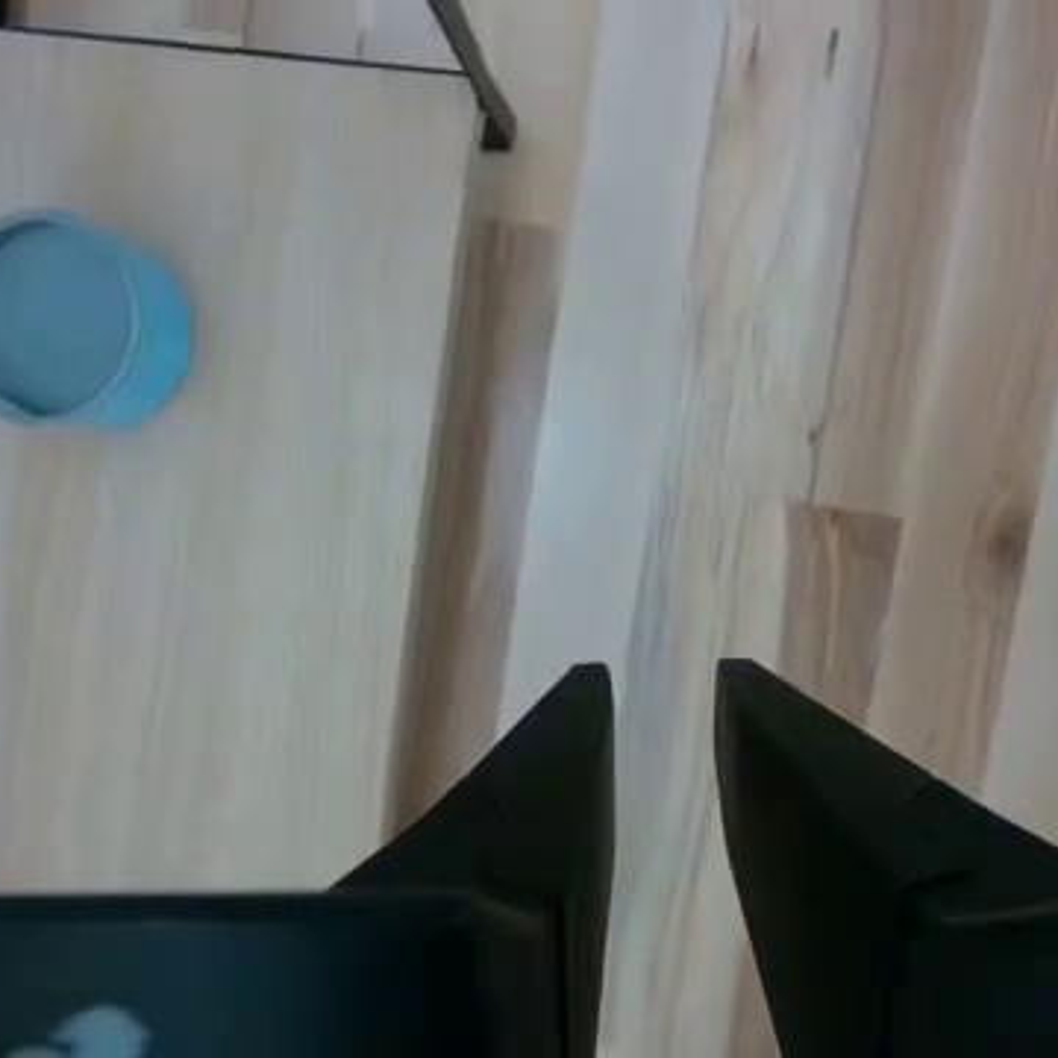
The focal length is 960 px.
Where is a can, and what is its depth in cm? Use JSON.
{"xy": [60, 318], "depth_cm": 28.9}
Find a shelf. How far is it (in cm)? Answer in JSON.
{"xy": [213, 589], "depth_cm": 31.8}
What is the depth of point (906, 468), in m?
0.33
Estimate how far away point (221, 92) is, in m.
0.31
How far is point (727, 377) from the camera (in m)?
0.34
